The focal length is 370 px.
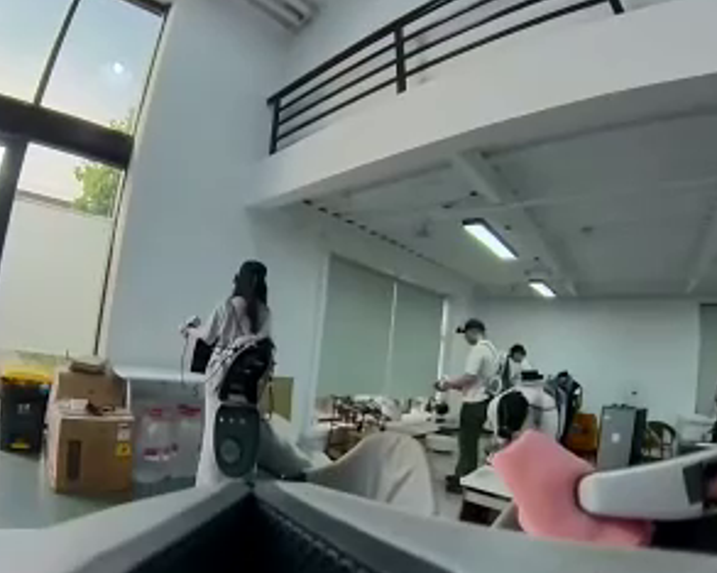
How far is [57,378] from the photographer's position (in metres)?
1.71

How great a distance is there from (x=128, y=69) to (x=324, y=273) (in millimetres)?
2742

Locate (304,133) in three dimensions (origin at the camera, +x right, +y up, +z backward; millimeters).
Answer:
(-431, 1373, -3195)

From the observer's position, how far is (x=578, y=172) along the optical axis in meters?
2.73

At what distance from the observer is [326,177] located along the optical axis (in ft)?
8.73

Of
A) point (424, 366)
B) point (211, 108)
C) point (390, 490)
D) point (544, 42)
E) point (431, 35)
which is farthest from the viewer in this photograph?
point (424, 366)

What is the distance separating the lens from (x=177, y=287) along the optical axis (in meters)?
2.64

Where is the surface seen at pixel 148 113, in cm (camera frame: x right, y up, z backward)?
(-161.1, 144.4, -251.4)

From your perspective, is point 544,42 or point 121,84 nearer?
point 544,42

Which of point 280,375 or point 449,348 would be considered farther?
point 449,348

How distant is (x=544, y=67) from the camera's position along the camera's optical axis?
183.0 centimetres

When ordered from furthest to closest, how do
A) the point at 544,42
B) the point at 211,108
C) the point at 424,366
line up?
the point at 424,366
the point at 211,108
the point at 544,42

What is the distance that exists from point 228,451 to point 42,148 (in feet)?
8.60

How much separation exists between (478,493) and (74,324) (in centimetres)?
280.3

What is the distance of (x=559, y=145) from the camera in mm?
2439

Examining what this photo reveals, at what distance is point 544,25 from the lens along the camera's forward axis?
2.04 m

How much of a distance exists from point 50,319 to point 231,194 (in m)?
1.83

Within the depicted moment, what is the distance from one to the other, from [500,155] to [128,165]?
9.247ft

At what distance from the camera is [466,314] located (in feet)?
20.04

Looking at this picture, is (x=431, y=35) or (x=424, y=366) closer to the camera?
(x=431, y=35)

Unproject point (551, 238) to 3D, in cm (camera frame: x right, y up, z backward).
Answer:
(215.8, 52.7, -415.7)

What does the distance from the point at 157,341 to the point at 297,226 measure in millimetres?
1784

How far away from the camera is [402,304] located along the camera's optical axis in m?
5.06
